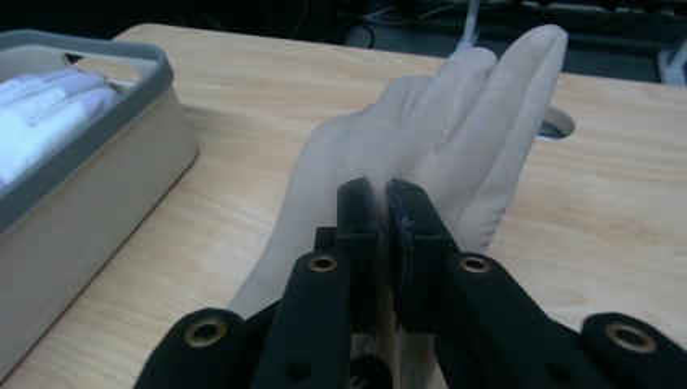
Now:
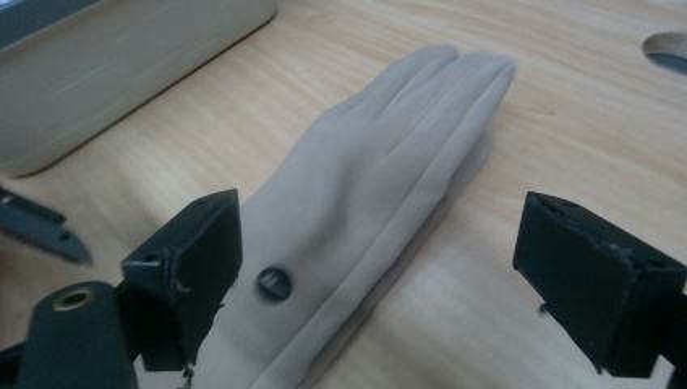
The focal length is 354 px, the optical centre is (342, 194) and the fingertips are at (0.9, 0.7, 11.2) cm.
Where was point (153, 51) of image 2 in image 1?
[86, 234]
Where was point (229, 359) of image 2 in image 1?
out of view
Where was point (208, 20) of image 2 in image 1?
[137, 181]
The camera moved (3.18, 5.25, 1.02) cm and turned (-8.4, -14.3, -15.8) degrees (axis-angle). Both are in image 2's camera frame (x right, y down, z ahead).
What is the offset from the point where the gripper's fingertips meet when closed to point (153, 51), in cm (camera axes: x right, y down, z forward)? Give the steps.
Same point in image 1: (86, 234)
Lens distortion: small
Corrected for the turn = (86, 234) rotated by (8.4, 14.3, 15.8) degrees = (206, 129)
Disparity in y = 129 - 51 = 78 px
Pixels from centre = 129 - 194 = -65 px
Depth = (focal length * move down - pixels from centre * move ahead) / disparity = (354 * 5.25 - (-65) * 1.02) / 78 = (1858.5 - (-66.3)) / 78 = 1924.8 / 78 = 24.7 cm
Right of the camera ≈ -13.4 cm
Down from the camera ≈ -10.1 cm
Offset = (right, down, depth) - fingertips = (-13.4, -10.1, 24.7) - (0.9, 0.7, 11.2) = (-14.3, -10.8, 13.5) cm
Between the fingers? no
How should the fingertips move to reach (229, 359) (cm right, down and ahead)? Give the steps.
Same point in image 1: out of view, so can't triangulate
Estimated depth ≈ 13.8 cm
Right of the camera = (x - centre x) * depth / focal length = (229 - 342) * 13.8 / 354 = -4.4 cm
Down from the camera = (y - centre y) * depth / focal length = (359 - 194) * 13.8 / 354 = 6.4 cm
Offset = (right, down, depth) - fingertips = (-4.4, 6.4, 13.8) - (0.9, 0.7, 11.2) = (-5.3, 5.7, 2.6) cm
Between the fingers? no
